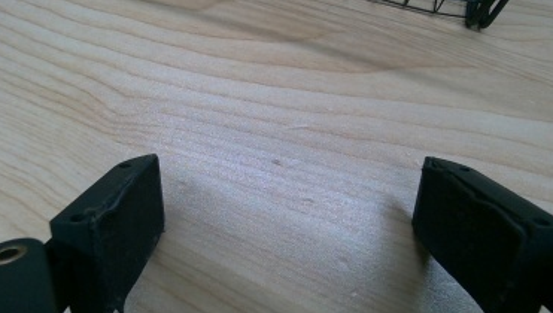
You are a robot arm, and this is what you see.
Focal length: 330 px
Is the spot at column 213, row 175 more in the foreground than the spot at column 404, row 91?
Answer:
yes
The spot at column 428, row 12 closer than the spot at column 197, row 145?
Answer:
no
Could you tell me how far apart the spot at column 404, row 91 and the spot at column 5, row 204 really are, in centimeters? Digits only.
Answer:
14.6
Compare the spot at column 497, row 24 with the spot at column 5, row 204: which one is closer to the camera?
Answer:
spot at column 5, row 204
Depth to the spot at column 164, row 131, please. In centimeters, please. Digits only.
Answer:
11.5
